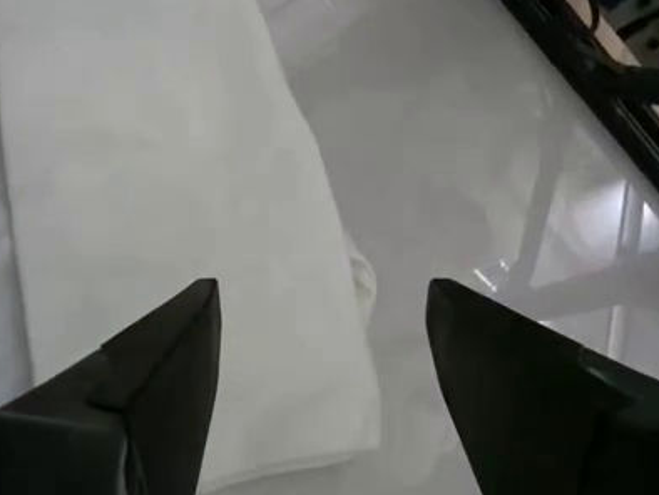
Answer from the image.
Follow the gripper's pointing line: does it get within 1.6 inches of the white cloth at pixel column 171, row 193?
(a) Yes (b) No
(b)
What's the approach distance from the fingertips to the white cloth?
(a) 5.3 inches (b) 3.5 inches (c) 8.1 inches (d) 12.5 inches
(a)
